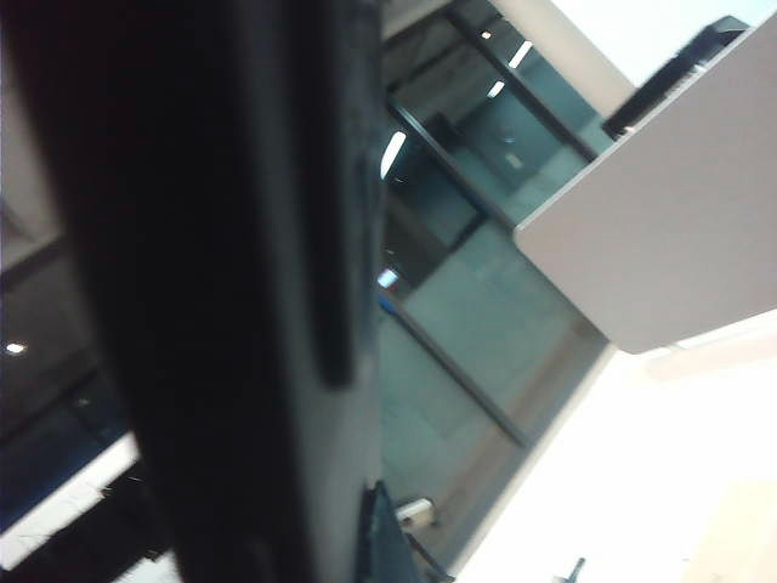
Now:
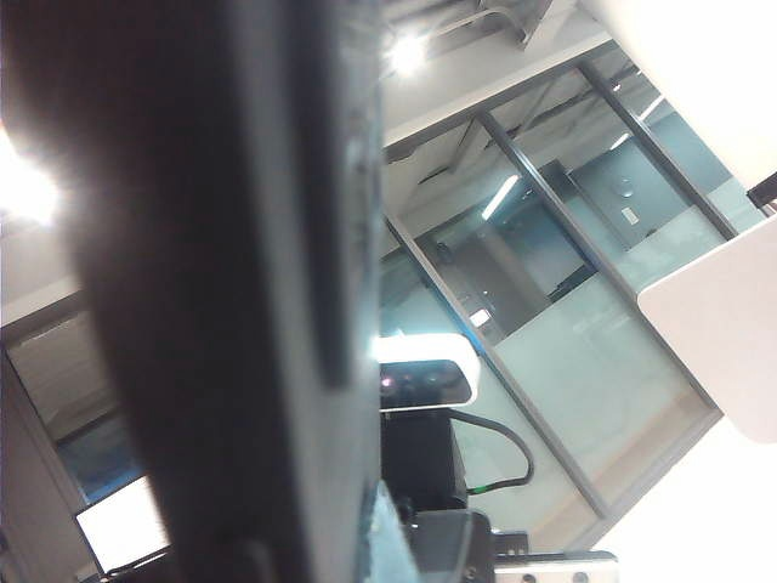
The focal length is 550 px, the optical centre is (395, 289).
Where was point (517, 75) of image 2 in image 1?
[389, 30]
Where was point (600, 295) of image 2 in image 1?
[495, 241]
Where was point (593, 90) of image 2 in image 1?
[464, 39]
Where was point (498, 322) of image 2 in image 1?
[405, 279]
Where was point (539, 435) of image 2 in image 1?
[456, 380]
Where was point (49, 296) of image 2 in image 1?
out of view
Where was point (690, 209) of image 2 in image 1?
[564, 148]
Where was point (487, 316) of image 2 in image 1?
[394, 275]
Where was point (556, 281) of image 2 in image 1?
[454, 232]
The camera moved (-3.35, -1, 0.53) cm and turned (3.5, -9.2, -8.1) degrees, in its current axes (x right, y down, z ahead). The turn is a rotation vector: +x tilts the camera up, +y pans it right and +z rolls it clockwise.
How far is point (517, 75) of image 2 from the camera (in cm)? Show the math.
In image 1: (389, 30)
Lens distortion: small
With the camera's turn undone = (389, 30) rotated by (-3.5, 9.2, 8.1) degrees = (511, 74)
Disparity in x = 511 - 517 = -6 px, too small to triangulate
Depth ≈ 354.8 cm
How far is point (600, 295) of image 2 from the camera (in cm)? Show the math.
In image 1: (495, 241)
Lens distortion: small
With the camera's turn undone = (495, 241) rotated by (-3.5, 9.2, 8.1) degrees = (593, 295)
Disparity in x = 593 - 600 = -7 px, too small to triangulate
Depth ≈ 362.3 cm
